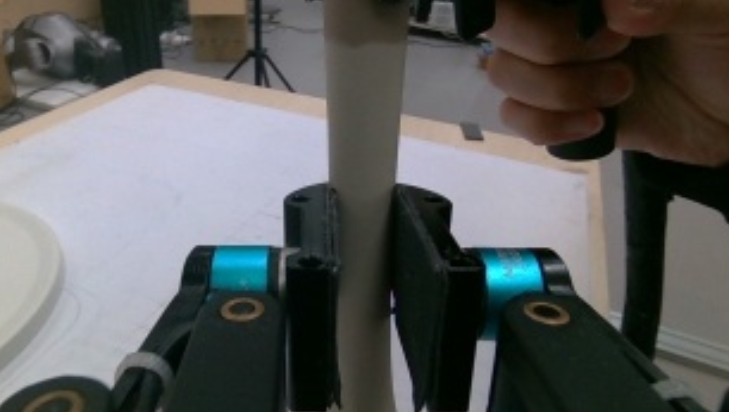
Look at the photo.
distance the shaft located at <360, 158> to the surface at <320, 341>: 33 millimeters
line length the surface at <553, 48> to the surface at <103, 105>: 516 millimeters
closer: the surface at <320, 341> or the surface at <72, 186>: The surface at <320, 341>
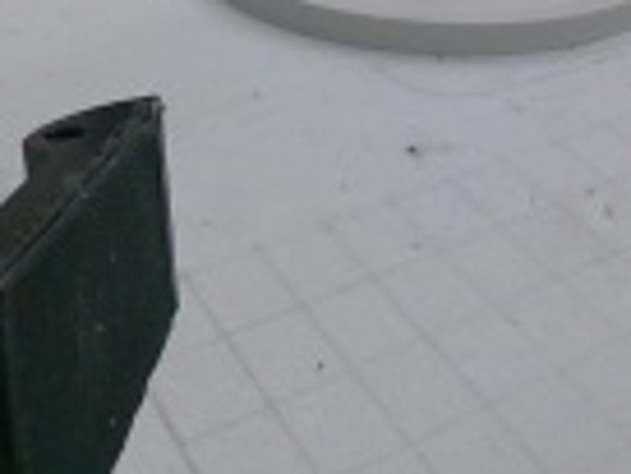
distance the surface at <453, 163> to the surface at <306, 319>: 76 millimeters
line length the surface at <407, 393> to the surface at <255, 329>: 39 millimeters
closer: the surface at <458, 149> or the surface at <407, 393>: The surface at <407, 393>
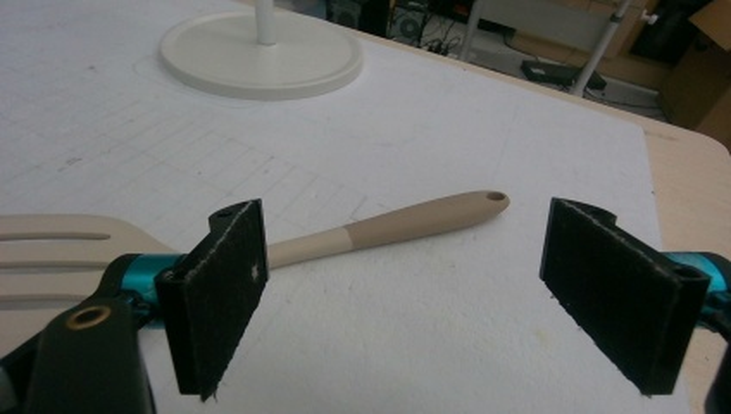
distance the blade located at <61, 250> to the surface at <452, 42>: 2229 millimeters
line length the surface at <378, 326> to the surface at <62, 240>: 179 millimeters
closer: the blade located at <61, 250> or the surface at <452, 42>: The blade located at <61, 250>
